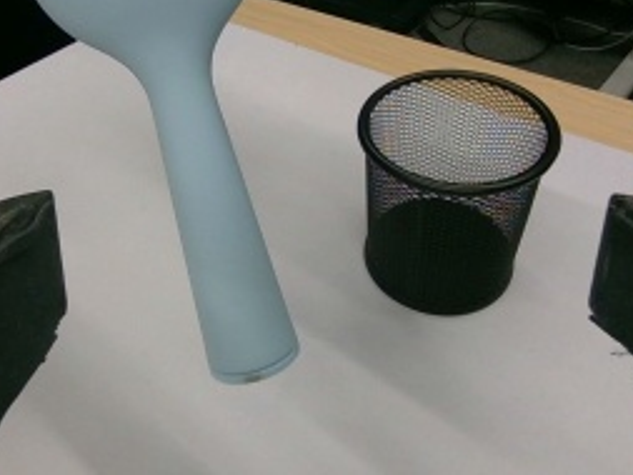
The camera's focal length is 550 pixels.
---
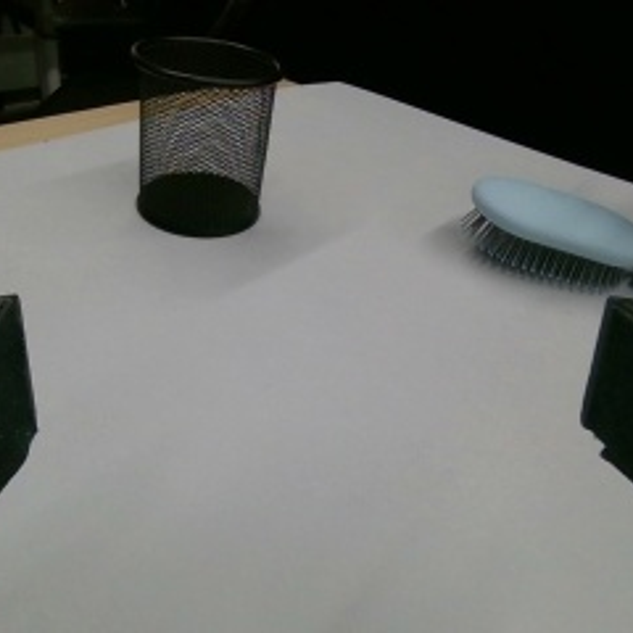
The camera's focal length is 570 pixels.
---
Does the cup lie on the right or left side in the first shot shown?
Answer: right
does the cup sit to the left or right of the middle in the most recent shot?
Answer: left
